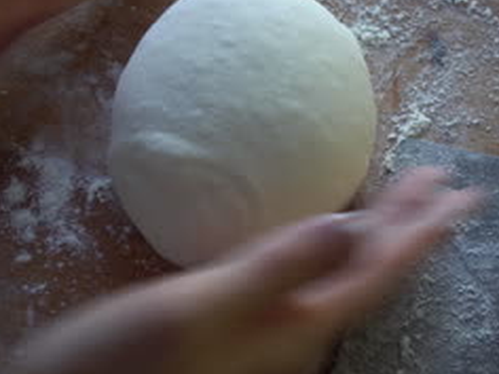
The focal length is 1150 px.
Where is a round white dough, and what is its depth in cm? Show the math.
Position in the image: (239, 119)
Opposite edges: (144, 235), (328, 13)
Apparent size = sqrt((328 - 144)**2 + (235 - 13)**2) = 288 px
Actual size ~ 14.0 cm
Depth = focal length * actual size / apparent size = 1150 * 14.0 / 288 = 55.9 cm
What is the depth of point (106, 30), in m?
0.650
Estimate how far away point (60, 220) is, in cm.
61.7
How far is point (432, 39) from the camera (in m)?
0.647
